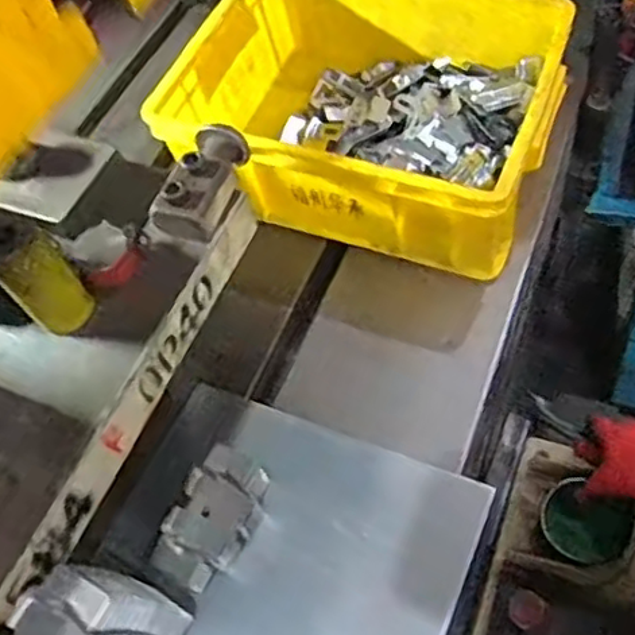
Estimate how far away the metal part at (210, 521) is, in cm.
55.8
